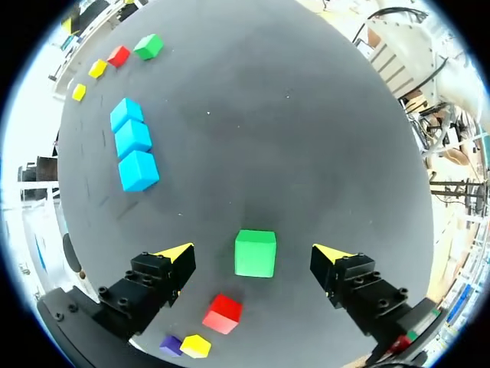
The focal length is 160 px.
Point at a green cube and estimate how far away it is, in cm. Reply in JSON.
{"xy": [255, 257], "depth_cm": 11.0}
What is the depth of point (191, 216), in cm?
14.3
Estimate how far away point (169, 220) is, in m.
0.146
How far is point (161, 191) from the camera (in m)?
0.146
